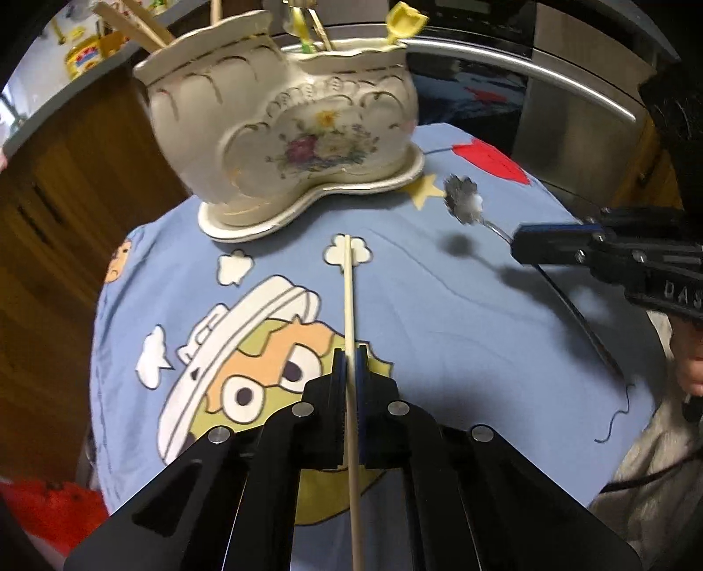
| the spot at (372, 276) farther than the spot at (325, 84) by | 4.8 cm |
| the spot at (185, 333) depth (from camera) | 15.3 cm |
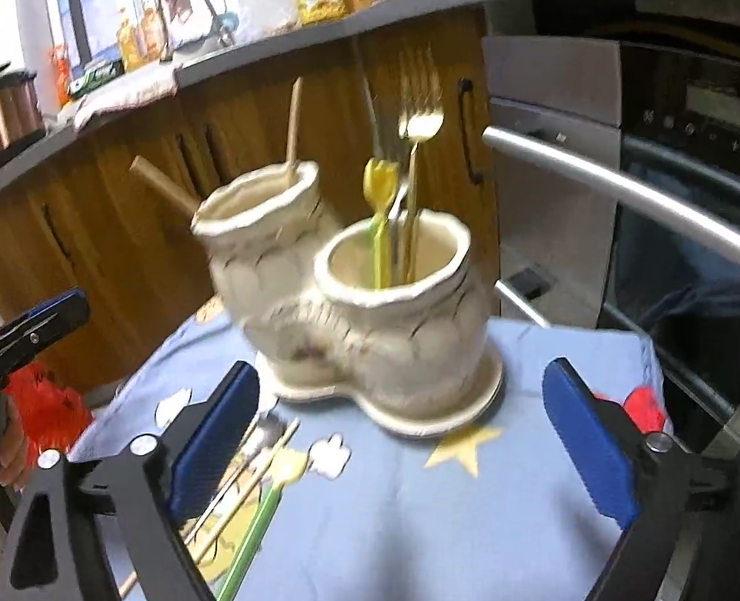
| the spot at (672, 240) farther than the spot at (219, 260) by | 7.2 cm |
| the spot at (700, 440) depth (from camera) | 25.2 cm |
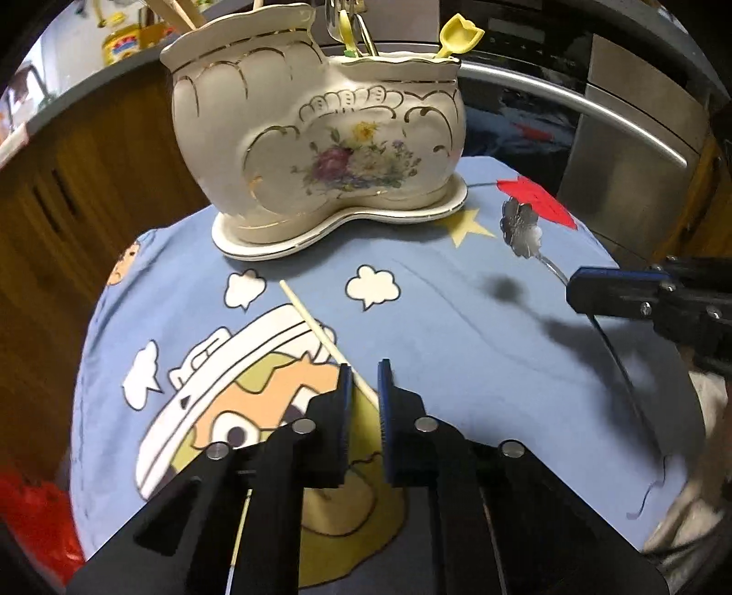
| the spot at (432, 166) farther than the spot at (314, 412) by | 5.5 cm |
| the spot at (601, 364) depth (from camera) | 11.8 cm |
